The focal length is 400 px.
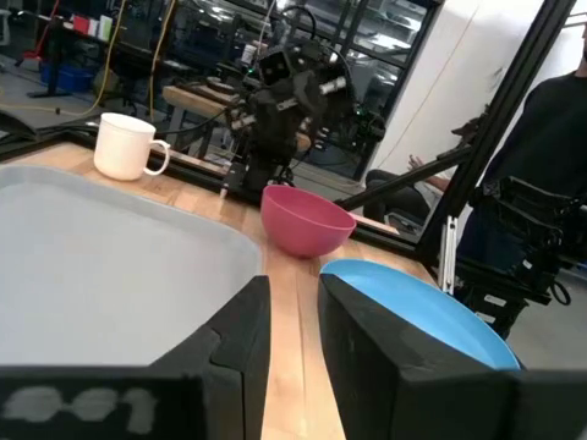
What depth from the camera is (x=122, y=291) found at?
39.6 cm

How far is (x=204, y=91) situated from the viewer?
214.9 centimetres

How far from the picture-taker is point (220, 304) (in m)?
0.435

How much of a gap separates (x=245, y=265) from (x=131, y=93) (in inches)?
138.85

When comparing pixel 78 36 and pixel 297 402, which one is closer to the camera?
pixel 297 402

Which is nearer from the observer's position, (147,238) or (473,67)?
(147,238)

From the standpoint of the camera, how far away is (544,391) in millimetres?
38

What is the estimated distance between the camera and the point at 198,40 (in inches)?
135.06

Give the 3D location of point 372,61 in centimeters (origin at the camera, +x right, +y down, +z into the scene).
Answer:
(75.1, -153.1, 389.9)

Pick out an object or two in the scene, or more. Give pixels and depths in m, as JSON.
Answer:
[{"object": "tray", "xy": [40, 269], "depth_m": 0.382}]

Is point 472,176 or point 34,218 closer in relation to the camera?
point 34,218

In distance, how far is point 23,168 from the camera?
52.3 centimetres

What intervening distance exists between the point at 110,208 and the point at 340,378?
541 millimetres

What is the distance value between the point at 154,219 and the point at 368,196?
0.469 meters

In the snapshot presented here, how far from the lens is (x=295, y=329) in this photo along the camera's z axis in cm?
46.3

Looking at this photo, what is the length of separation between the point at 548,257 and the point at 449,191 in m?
0.226

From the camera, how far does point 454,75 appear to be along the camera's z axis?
3.822m

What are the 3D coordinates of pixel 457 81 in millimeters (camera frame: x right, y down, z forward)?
(1529, -1300, 3831)
